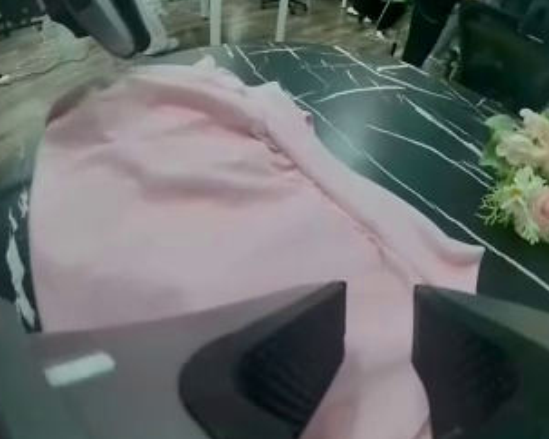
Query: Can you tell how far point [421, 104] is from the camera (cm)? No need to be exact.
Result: 35
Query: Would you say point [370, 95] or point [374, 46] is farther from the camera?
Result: point [374, 46]
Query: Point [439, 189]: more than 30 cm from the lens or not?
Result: No
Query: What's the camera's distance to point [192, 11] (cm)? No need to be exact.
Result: 273
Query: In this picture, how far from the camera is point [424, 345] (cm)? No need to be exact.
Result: 10
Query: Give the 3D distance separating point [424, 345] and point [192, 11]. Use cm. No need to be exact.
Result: 368
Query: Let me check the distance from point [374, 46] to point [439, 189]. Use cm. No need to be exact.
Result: 300
